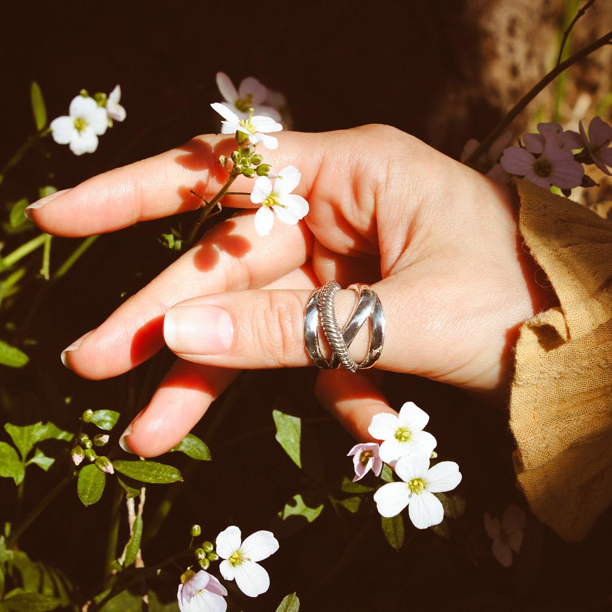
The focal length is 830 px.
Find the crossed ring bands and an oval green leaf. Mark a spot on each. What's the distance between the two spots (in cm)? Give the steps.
Crossed ring bands: pixel (349, 330), depth ~ 21.1 cm
Oval green leaf: pixel (148, 471), depth ~ 21.4 cm
Difference in the image plane ~ 6.3 cm
Depth difference = 21.4 - 21.1 = 0.3 cm
Total distance = sqrt(difference in the image plane**2 + depth difference**2) = sqrt(6.3**2 + 0.3**2) = 6.3 cm
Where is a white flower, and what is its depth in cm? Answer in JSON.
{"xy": [418, 490], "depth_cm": 21.4}
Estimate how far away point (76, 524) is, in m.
0.27
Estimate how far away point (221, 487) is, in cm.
27.9
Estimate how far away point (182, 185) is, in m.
0.25
